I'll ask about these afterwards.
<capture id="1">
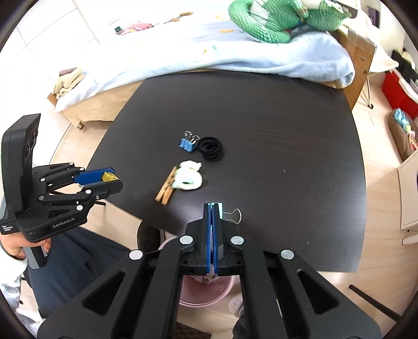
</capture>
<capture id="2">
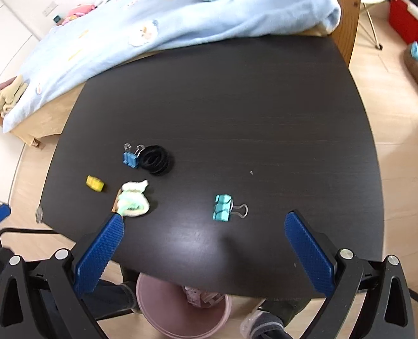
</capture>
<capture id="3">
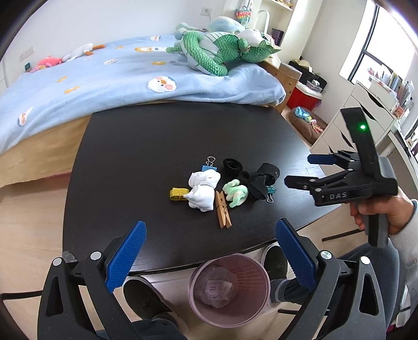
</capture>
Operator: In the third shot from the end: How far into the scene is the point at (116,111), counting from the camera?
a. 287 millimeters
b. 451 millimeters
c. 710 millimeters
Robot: c
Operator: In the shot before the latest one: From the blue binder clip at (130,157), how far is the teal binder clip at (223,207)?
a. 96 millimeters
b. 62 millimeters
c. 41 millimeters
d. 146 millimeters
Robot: d
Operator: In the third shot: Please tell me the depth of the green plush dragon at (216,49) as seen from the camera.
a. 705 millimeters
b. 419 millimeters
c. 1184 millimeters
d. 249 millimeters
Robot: b
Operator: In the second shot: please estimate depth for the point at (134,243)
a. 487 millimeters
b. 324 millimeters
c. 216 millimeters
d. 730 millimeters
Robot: c
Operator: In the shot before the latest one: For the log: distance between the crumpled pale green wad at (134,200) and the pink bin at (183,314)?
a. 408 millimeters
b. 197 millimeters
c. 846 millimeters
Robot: a
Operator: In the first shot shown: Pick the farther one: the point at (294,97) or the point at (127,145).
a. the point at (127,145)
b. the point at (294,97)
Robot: a
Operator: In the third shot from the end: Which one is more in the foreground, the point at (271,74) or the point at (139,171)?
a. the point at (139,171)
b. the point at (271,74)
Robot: a
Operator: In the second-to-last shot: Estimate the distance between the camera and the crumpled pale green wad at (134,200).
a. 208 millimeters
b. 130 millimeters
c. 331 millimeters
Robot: a
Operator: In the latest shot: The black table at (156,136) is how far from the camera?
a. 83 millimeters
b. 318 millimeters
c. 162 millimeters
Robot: b
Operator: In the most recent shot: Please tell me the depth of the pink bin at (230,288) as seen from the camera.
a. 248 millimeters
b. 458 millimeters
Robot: b
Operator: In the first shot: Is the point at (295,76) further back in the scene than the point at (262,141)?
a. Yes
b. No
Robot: a
